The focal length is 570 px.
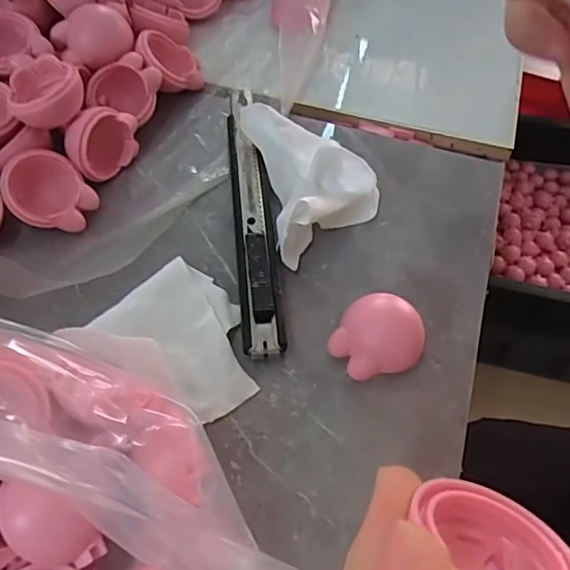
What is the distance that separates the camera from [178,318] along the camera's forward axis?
20.2 cm

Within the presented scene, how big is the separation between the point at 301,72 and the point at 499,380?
89.4 cm

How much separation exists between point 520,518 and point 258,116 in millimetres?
181

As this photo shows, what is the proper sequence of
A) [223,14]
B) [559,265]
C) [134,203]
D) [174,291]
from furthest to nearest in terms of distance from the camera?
1. [559,265]
2. [223,14]
3. [134,203]
4. [174,291]

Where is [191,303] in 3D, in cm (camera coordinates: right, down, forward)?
(-3.4, 0.7, 20.4)

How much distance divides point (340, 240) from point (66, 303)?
0.11 meters

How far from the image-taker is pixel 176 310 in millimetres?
203

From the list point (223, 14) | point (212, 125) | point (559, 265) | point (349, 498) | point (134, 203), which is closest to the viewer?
point (349, 498)

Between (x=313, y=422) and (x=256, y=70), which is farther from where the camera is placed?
(x=256, y=70)

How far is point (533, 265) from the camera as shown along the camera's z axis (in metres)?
0.95

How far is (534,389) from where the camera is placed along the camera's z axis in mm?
1032

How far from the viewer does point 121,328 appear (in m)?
0.20

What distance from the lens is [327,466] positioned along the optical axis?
0.596 ft

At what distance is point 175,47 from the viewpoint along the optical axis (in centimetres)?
26.8

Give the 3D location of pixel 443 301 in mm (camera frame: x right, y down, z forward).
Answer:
(60, 6, 215)

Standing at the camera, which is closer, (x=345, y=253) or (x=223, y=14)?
(x=345, y=253)

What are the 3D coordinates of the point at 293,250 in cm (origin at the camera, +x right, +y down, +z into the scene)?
(0.3, -1.3, 22.0)

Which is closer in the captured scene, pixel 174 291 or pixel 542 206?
pixel 174 291

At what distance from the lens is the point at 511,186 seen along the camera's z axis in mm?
1087

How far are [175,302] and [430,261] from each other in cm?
10.1

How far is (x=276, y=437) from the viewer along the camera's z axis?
0.19 m

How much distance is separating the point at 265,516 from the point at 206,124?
0.563 feet

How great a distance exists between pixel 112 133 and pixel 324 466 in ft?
0.51
